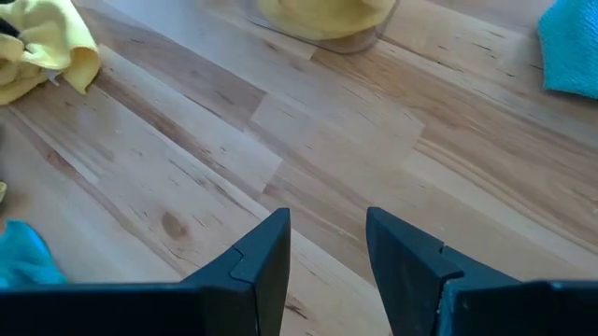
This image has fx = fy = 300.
[request] If someone accidentally deleted half the image and the part of the yellow towel located at (54,46) vanished, which half went, right or left?
[a] right [b] left
[reply] [b]
[request] Would a person facing the camera need to reach to their right to get the yellow towel located at (54,46)?
[a] yes [b] no
[reply] [a]
